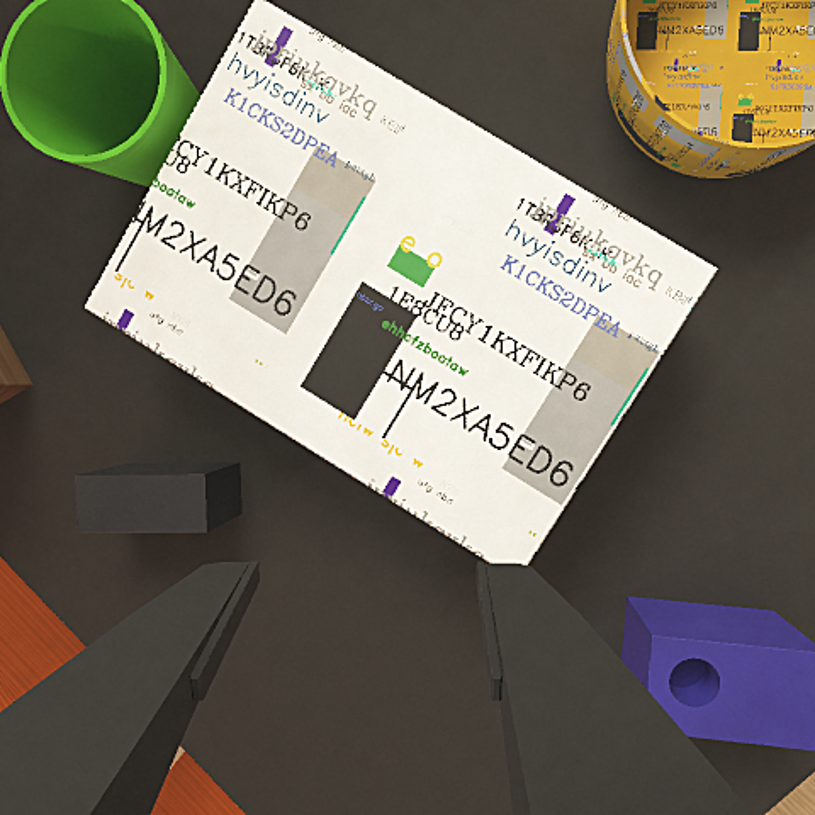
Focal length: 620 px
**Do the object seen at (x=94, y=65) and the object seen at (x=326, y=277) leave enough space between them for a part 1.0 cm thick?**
no

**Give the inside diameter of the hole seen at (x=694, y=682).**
approximately 2.4 cm

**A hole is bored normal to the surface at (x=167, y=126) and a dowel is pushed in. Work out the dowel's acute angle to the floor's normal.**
approximately 82 degrees

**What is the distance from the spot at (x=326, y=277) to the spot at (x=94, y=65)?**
approximately 17.5 cm

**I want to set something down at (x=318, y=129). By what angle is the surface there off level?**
approximately 0 degrees

